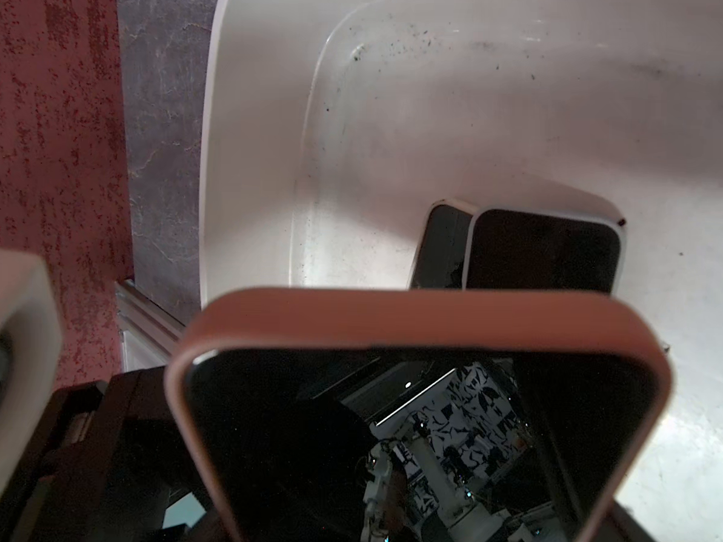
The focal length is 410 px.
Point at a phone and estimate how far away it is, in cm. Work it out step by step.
Position in the image: (530, 250)
Endpoints: (466, 247), (622, 253)
Span in the image = sqrt((622 - 466)**2 + (253 - 247)**2) = 156 px
Physical span ~ 7.4 cm
Depth = focal length * physical span / span in the image = 410 * 7.4 / 156 = 19.4 cm
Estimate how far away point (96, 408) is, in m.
0.128
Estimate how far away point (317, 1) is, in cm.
24.6
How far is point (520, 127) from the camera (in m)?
0.215
